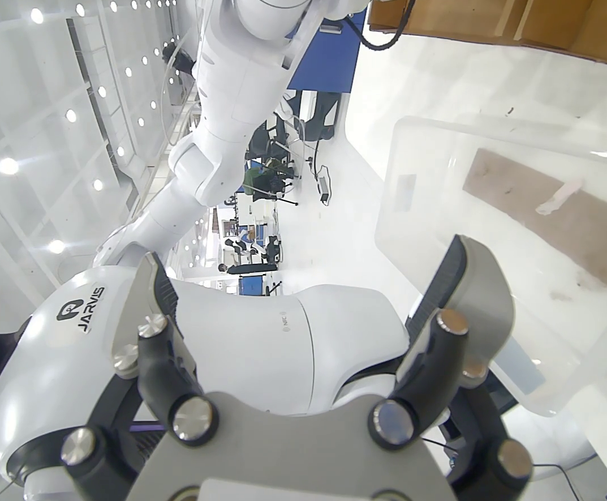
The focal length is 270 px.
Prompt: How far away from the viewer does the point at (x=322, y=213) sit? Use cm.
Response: 276.5 cm.

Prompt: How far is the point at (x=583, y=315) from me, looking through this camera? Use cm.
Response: 25.9 cm.

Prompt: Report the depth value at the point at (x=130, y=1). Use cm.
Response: 509.1 cm.

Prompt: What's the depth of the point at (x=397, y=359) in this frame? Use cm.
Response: 50.1 cm.

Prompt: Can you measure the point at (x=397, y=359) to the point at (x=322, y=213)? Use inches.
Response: 92.0 in.

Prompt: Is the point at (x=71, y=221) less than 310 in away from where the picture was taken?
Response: Yes.

